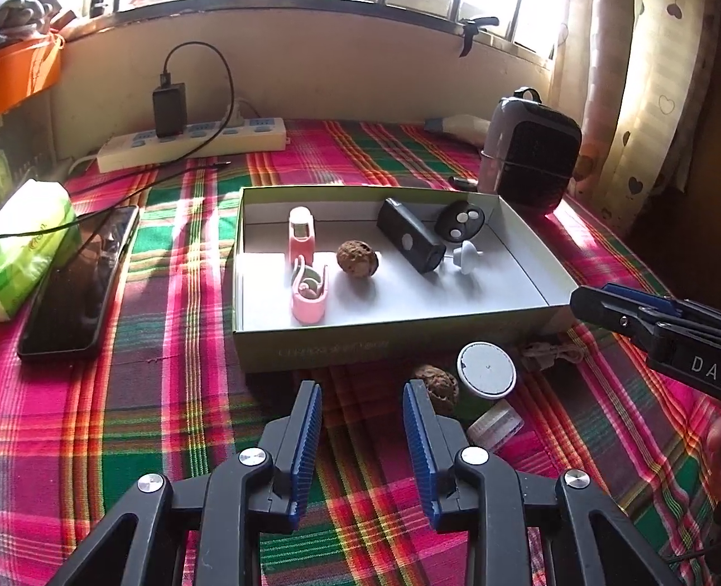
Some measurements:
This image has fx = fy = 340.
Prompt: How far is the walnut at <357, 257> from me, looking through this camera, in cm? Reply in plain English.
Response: The walnut at <357, 257> lies at roughly 22.6 cm from the camera.

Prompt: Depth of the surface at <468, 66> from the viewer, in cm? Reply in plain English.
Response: Relative to the camera, the surface at <468, 66> sits at a depth of 51.3 cm.

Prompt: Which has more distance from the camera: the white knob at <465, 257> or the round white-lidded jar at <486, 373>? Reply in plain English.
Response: Of the two, the round white-lidded jar at <486, 373> and the white knob at <465, 257>, the farther is the white knob.

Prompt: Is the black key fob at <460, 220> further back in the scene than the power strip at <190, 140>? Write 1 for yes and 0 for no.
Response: 0

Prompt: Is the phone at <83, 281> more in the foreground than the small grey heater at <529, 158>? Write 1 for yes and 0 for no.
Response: 1

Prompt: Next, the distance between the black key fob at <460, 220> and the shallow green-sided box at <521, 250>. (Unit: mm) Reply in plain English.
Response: The shallow green-sided box at <521, 250> lies at a distance from the black key fob at <460, 220> of about 65 mm.

